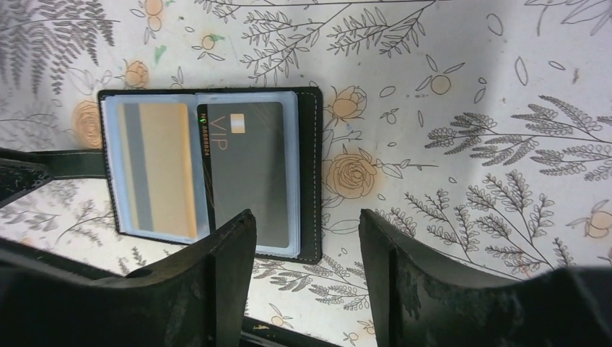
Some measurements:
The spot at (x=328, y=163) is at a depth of 7.0 in.
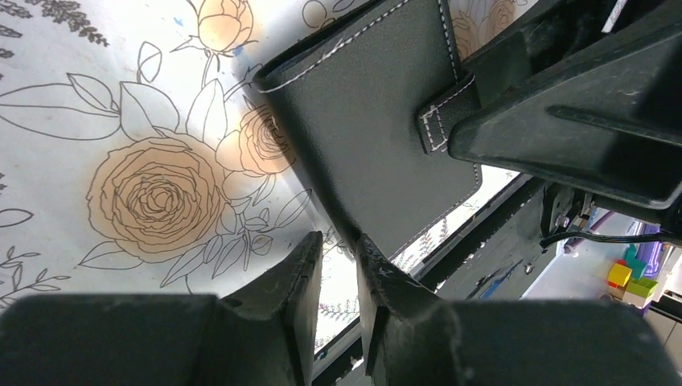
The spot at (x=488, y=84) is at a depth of 6.1 in.
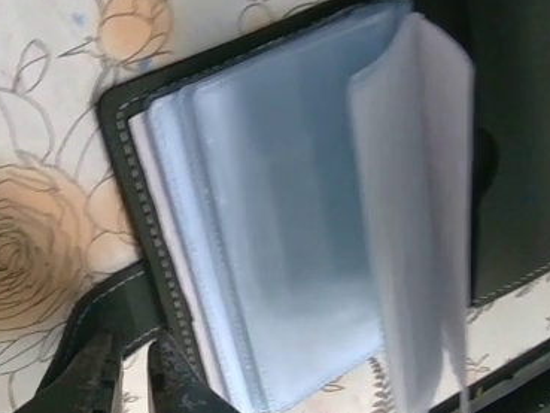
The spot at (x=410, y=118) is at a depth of 6.8 in.
